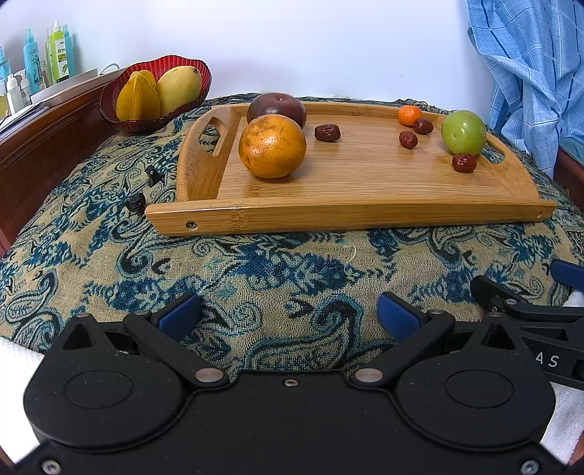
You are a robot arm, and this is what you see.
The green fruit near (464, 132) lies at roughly 250 millimetres from the camera.
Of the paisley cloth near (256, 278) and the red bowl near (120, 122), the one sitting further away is the red bowl.
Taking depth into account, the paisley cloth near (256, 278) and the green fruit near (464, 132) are 275 millimetres apart.
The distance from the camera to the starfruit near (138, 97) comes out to 329 millimetres.
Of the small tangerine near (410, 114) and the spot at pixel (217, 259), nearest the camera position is the spot at pixel (217, 259).
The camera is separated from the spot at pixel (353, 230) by 191 millimetres.
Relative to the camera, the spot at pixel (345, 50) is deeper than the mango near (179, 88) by 183 millimetres.
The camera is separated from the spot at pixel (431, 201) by 174 millimetres.
